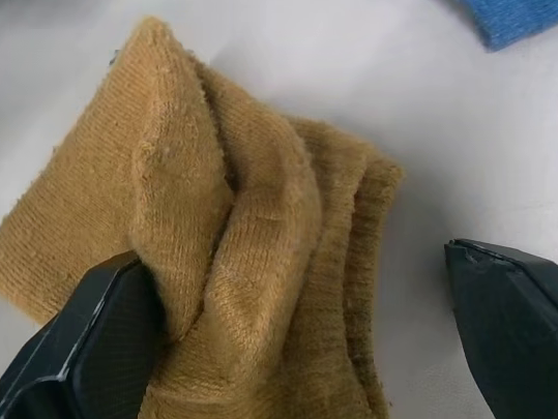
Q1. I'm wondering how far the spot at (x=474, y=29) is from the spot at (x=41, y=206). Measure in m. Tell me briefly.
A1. About 0.128m, straight-line.

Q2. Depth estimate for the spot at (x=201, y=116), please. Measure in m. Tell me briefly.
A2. About 0.086m from the camera.

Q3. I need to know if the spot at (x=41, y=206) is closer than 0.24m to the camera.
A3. Yep

